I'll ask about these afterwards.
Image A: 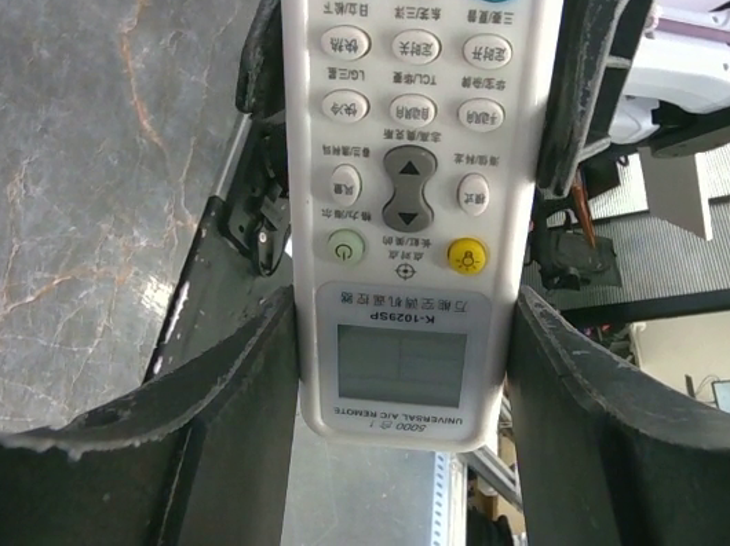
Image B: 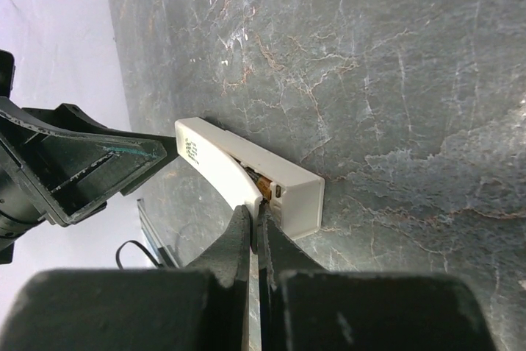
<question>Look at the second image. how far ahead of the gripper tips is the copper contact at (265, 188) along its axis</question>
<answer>0.3 in.</answer>
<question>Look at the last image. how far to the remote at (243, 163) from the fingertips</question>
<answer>1.1 in.</answer>
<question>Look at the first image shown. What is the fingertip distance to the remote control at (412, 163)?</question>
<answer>1.9 in.</answer>
